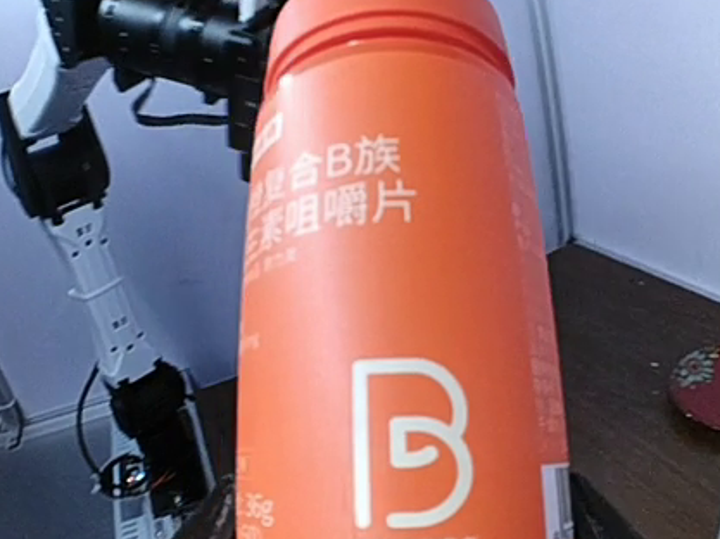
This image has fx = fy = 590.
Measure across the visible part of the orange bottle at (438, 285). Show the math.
Physical size ≈ 4.5 cm
Edge pixels: (244, 285), (546, 285)
Size in the image = 546 − 244 = 302 px
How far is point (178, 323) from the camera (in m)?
0.827
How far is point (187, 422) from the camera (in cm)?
70.6
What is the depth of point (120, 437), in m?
0.693
